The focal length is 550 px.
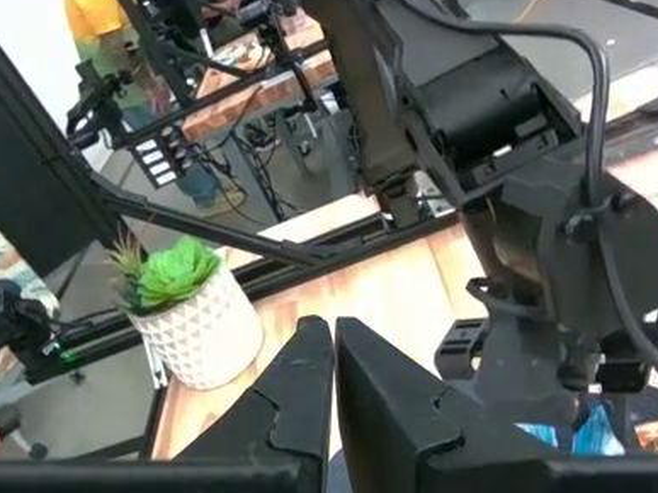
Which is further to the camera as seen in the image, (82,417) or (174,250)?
(82,417)

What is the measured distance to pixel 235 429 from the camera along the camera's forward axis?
2.47 inches

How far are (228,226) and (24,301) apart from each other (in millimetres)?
355

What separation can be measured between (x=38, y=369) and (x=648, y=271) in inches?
33.53

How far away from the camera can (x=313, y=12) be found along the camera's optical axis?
0.502 metres

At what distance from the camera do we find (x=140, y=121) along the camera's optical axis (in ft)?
6.111

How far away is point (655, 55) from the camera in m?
2.546

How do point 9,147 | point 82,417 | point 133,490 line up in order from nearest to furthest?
point 133,490
point 82,417
point 9,147

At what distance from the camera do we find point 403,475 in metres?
0.066

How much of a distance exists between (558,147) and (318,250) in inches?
19.18

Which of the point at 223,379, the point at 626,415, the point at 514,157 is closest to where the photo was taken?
the point at 514,157

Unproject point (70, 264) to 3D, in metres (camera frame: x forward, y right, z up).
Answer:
(3.405, -1.645, -0.113)

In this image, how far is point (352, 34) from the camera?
529mm

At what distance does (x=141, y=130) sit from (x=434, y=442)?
6.063 ft

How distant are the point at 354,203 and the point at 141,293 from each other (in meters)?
0.380

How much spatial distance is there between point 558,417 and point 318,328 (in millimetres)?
255

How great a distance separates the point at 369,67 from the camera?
22.36 inches

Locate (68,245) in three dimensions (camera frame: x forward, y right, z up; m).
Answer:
(3.354, -1.632, 0.006)

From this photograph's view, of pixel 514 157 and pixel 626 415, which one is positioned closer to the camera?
pixel 514 157

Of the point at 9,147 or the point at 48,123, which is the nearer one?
the point at 48,123

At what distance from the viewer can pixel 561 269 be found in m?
0.254

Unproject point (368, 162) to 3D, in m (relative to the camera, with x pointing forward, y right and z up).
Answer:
(0.661, 0.045, 0.099)

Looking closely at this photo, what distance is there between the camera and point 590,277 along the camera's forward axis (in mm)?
258
